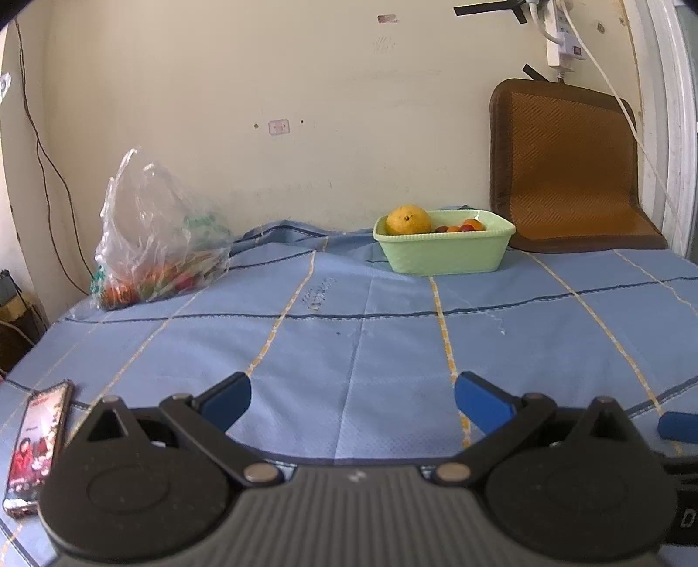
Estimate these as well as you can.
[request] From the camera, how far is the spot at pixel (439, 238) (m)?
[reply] Around 0.338 m.
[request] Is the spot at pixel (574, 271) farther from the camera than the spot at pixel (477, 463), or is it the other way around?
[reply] The spot at pixel (574, 271).
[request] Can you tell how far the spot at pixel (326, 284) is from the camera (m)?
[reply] Around 0.383 m.
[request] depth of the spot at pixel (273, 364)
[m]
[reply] Around 0.256 m.
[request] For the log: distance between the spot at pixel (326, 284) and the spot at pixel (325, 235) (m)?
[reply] Around 0.176 m.
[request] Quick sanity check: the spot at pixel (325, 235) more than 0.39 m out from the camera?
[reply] Yes.
